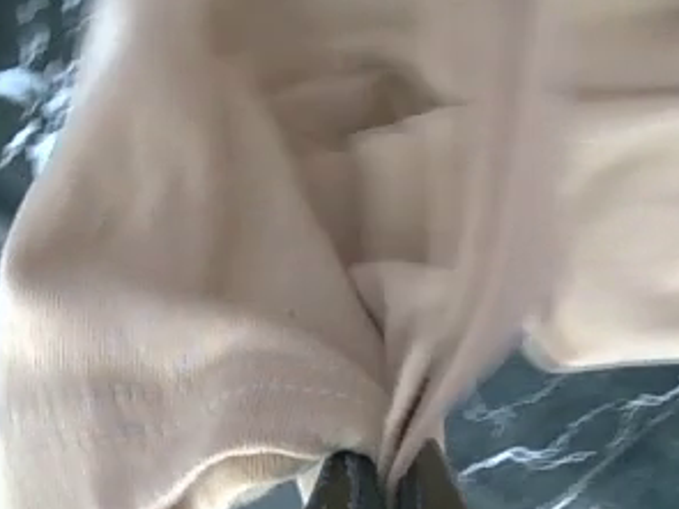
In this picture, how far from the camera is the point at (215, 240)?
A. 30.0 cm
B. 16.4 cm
B
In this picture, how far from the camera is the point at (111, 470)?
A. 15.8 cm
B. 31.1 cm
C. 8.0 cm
A
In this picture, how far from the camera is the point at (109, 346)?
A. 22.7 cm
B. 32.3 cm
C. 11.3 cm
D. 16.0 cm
D
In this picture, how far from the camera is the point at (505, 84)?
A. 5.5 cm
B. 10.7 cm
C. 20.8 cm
C
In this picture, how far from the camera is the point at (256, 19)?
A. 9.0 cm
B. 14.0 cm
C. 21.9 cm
C
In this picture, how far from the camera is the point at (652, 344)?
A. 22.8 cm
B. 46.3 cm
A
